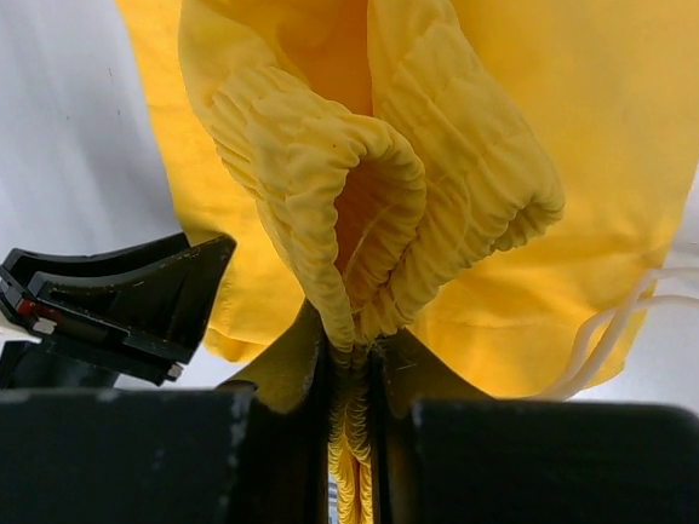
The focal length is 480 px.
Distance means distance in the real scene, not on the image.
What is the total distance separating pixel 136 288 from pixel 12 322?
0.214ft

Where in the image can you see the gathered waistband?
(378, 209)

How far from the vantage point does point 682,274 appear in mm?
274

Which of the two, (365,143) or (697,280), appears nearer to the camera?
(365,143)

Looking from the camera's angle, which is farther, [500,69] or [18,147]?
[18,147]

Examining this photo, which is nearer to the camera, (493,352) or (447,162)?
(447,162)

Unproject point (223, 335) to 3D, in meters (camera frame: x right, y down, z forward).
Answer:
(-0.090, 0.053, 0.335)

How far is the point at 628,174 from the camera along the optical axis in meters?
0.249

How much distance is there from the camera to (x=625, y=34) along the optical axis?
0.720ft

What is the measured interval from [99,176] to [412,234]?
1.082 feet

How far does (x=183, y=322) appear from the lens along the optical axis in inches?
12.24

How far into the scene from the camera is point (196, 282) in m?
0.310

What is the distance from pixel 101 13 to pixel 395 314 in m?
0.310

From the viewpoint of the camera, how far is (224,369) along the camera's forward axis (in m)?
0.415

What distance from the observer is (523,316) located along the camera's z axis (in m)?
0.294

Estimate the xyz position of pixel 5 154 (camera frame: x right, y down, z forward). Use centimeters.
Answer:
(-27.8, -8.7, 37.8)

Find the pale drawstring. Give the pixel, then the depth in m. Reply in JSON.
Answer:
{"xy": [616, 328], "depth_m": 0.282}

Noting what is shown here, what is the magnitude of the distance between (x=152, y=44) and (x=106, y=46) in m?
0.061

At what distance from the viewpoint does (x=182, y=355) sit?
30.9 centimetres
